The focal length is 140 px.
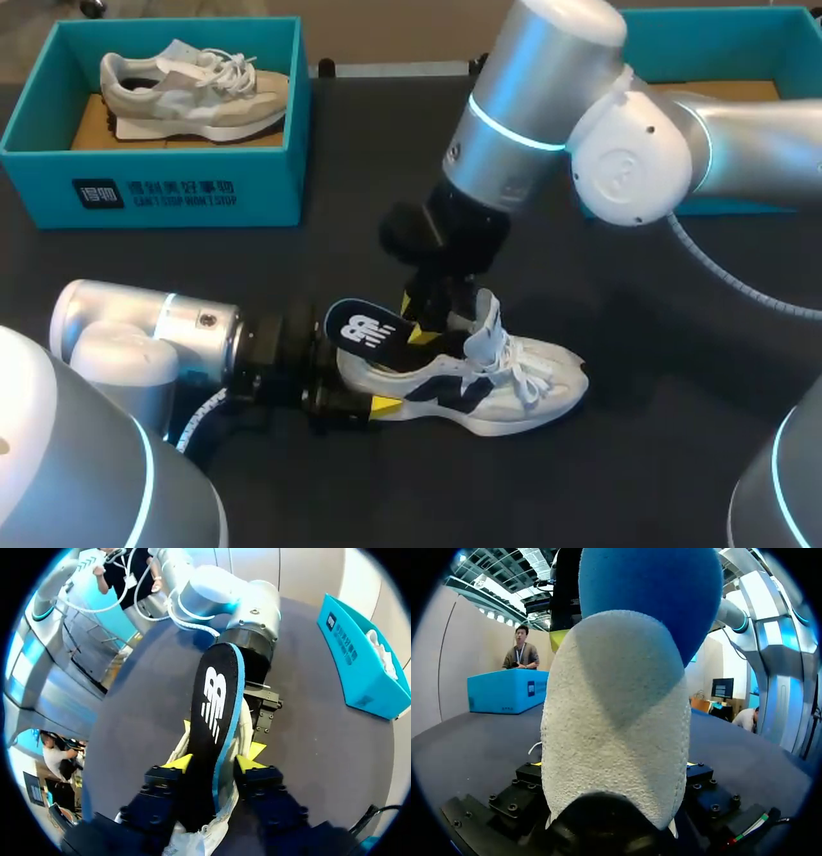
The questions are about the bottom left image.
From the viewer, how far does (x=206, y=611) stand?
0.755 ft

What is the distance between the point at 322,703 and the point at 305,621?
33.7cm

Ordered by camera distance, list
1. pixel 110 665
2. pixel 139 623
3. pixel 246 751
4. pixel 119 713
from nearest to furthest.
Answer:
pixel 246 751 → pixel 119 713 → pixel 139 623 → pixel 110 665

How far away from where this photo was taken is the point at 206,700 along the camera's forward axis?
0.114 metres

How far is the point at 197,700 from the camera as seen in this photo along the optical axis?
0.129 meters

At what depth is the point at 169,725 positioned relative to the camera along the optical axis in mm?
245

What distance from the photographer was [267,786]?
7.0 cm

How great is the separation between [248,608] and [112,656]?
241.0cm

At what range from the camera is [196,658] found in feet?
1.013

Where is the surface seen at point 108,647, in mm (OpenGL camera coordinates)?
(-1704, 949, -1527)

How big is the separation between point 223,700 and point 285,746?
168mm

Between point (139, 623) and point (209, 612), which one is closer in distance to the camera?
point (209, 612)

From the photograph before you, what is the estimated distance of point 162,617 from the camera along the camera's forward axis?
0.447 m

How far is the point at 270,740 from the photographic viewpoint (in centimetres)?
20.8

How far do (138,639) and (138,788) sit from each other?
2.344m

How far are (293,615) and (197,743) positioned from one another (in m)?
0.548

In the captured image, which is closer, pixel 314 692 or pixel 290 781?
pixel 290 781

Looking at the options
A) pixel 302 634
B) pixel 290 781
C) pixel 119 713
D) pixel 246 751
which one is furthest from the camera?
pixel 302 634

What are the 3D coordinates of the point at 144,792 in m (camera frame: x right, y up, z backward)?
(-0.042, -0.053, -0.062)

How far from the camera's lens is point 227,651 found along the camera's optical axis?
9.7 centimetres

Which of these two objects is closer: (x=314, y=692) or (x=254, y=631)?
(x=254, y=631)

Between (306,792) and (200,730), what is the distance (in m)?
0.215

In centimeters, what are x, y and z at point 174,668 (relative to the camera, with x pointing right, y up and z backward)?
(-9.6, 9.0, -30.6)
